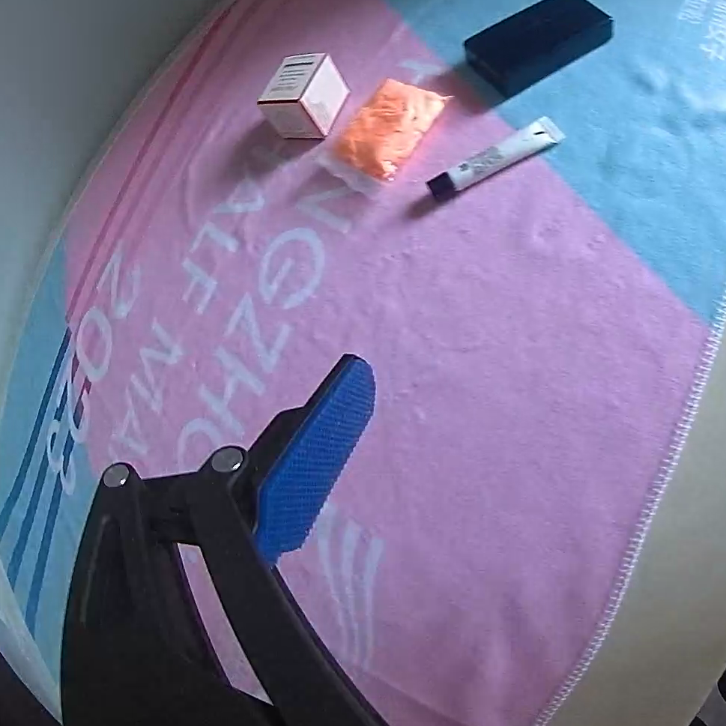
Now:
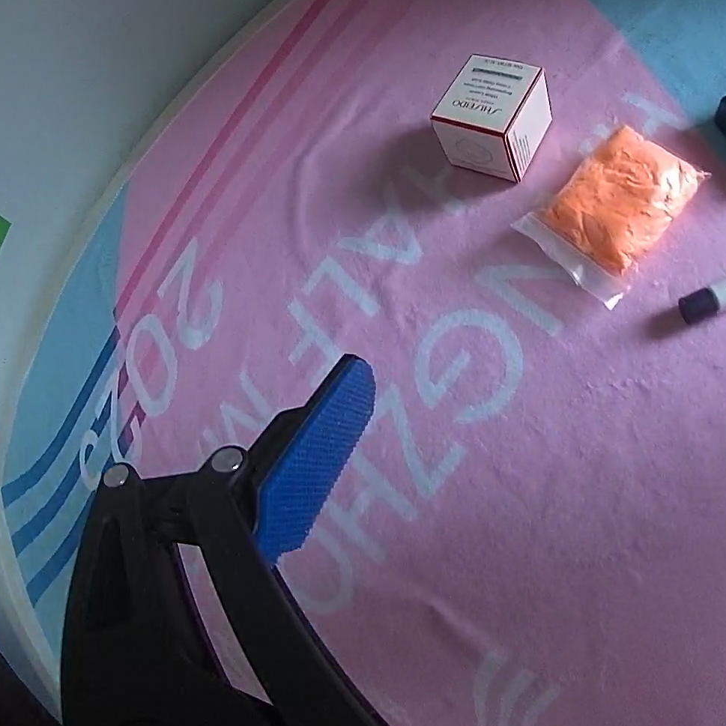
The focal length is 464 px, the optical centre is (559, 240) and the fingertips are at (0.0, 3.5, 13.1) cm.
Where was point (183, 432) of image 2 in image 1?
[117, 384]
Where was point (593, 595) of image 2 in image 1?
[388, 435]
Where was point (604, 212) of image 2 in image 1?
[370, 137]
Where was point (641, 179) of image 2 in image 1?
[395, 109]
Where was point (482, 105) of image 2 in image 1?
[287, 86]
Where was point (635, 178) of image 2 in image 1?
[390, 110]
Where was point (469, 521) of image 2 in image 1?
[296, 384]
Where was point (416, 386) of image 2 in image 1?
[260, 290]
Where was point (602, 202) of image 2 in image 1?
[367, 131]
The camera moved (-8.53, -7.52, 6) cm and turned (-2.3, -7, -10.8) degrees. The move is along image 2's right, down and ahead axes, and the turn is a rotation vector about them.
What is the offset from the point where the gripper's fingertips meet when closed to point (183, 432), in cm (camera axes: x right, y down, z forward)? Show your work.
Match in image 1: (117, 384)
Lens distortion: too large to triangulate
Depth by eye ≈ 18.3 cm
Right of the camera ≈ -21.6 cm
Down from the camera ≈ 11.1 cm
From the fingertips = (right, down, depth) - fingertips = (-21.6, 11.1, 18.3) - (0.0, 3.5, 13.1) = (-21.6, 7.6, 5.2) cm
Would the fingertips close on that exact spot? no
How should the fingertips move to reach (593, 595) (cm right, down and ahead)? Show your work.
Match in image 1: (388, 435)
Lens distortion: too large to triangulate
Depth by eye ≈ 14.8 cm
Right of the camera ≈ 1.4 cm
Down from the camera ≈ 14.5 cm
From the fingertips = (right, down, depth) - fingertips = (1.4, 14.5, 14.8) - (0.0, 3.5, 13.1) = (1.4, 11.0, 1.7) cm
Would the fingertips close on that exact spot? no
